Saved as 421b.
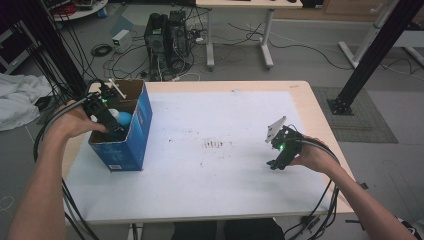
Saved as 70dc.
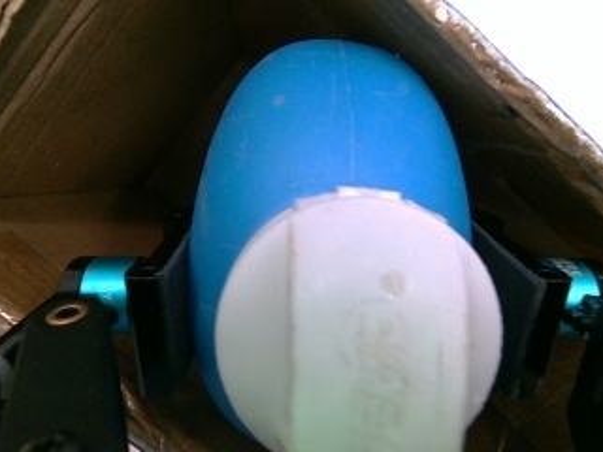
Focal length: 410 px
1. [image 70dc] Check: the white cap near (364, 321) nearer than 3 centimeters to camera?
No.
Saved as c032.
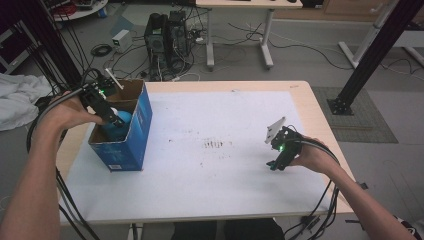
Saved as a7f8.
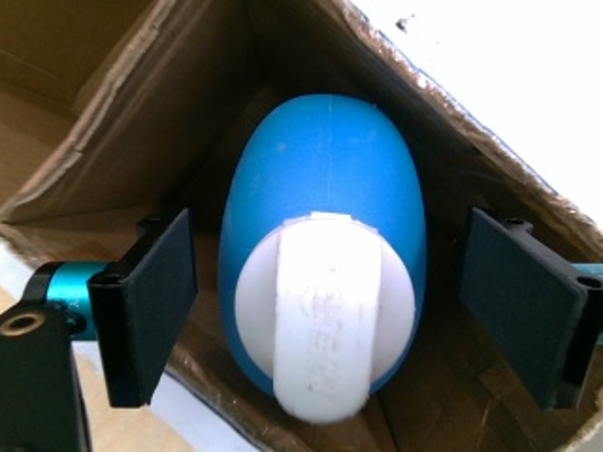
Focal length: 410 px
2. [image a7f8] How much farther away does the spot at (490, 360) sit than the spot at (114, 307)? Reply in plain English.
Close to 7.9 centimeters.
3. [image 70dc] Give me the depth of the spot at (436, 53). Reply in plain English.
I'd estimate 7.3 centimeters.
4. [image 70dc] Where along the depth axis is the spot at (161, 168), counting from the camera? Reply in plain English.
About 21.2 centimeters from the camera.
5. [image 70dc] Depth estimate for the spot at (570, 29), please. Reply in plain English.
Looks like 23.0 centimeters.
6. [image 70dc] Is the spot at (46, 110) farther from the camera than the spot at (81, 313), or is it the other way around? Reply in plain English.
My answer is the spot at (46, 110).
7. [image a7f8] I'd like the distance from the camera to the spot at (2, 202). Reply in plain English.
About 10.9 centimeters.
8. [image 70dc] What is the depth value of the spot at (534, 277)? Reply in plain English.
7.6 centimeters or so.
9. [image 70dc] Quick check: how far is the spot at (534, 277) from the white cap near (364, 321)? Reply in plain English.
I get 4.3 centimeters.
